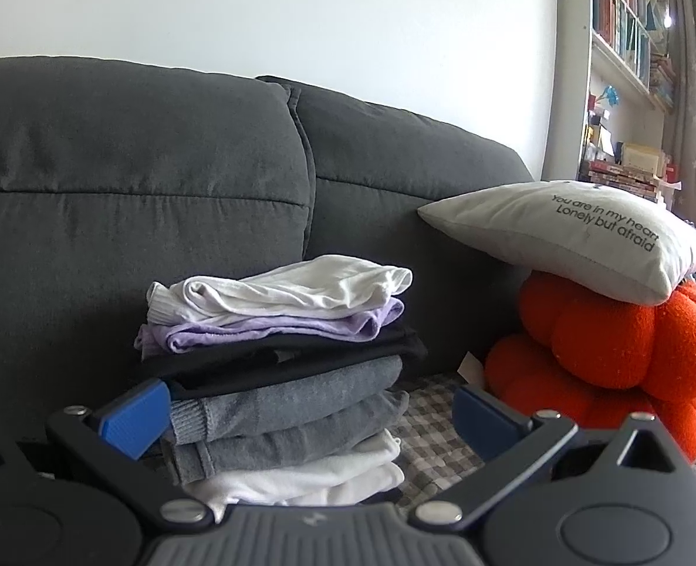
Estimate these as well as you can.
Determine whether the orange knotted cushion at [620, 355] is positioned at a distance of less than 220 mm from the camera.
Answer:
no
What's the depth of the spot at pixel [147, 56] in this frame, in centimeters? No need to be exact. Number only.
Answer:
57
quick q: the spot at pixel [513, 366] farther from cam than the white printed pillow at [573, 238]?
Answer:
yes
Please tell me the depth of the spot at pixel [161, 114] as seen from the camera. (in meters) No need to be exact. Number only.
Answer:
0.44
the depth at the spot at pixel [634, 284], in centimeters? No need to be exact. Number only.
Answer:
39
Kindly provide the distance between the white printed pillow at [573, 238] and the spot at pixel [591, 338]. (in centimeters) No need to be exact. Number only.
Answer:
12
